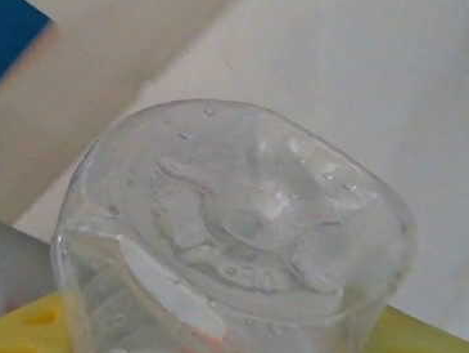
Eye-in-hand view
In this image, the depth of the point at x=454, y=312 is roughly 32.2cm.
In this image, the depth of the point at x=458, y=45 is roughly 38.6cm.
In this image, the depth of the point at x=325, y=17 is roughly 48.0cm.
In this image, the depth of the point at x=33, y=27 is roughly 52.4cm.
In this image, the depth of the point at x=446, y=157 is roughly 36.0cm.
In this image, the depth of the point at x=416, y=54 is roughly 40.6cm.
